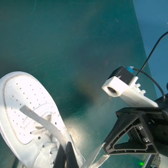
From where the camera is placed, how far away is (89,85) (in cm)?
28.1

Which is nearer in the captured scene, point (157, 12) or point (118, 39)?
point (118, 39)

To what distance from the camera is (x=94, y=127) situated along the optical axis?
0.282m

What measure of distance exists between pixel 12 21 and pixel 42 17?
6.6cm

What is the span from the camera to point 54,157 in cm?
12.2

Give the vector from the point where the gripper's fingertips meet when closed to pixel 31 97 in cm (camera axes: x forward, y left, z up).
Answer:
(4.4, 6.3, 3.6)

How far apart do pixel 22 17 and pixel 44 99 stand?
0.168m

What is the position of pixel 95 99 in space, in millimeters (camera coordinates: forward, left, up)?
(293, -31, -44)

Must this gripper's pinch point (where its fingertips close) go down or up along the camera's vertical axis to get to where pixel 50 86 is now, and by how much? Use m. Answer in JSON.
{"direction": "up", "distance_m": 0.051}

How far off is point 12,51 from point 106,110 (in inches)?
11.60

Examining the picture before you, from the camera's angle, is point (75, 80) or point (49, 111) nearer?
point (49, 111)

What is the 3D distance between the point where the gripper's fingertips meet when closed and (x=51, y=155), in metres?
0.058

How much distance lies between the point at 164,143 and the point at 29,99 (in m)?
0.218

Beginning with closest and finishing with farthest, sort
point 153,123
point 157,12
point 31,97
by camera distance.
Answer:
point 31,97 → point 153,123 → point 157,12

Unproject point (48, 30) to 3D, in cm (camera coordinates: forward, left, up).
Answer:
(21.6, 8.4, 11.9)

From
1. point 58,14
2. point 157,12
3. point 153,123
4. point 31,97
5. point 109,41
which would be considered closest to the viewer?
point 31,97

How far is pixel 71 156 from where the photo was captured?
0.228ft

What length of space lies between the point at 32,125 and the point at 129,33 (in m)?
0.482

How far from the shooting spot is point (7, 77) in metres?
0.125

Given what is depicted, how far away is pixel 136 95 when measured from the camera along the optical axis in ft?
0.621

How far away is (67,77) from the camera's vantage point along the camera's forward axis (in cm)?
23.8

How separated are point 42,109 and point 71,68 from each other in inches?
5.34

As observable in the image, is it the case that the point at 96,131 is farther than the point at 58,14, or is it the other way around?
the point at 96,131

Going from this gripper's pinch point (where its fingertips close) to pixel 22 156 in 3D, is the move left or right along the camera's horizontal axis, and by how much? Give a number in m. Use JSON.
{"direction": "left", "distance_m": 0.067}

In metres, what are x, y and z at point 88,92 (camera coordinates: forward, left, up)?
(0.279, -0.012, -0.025)

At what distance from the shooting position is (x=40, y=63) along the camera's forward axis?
0.196 m

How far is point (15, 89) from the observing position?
4.80 inches
